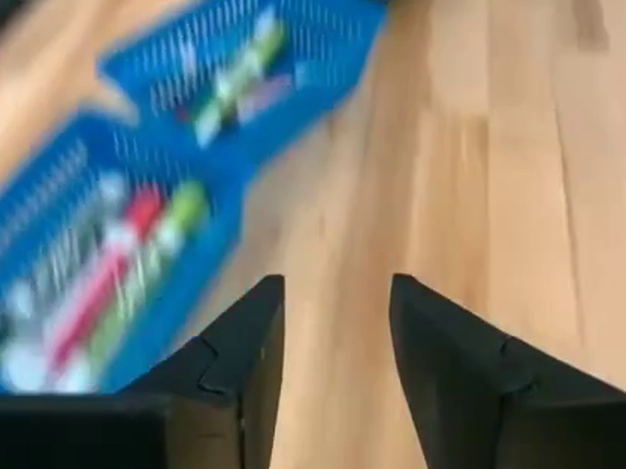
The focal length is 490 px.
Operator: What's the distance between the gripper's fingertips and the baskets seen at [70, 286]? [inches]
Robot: The distance from the fingertips to the baskets seen at [70, 286] is 7.6 in.
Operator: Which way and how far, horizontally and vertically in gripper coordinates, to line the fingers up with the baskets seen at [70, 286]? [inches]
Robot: To line the gripper up with the baskets seen at [70, 286] in its own frame, it should move 5.0 in left and 2.6 in down.
